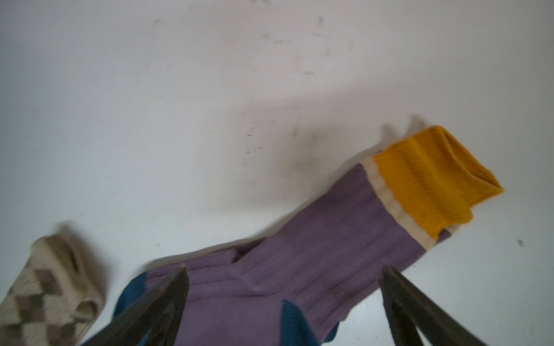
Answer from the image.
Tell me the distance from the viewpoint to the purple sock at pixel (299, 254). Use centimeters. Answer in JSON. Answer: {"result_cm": 17.4}
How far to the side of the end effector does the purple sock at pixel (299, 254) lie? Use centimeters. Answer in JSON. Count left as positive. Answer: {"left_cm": -1.6}
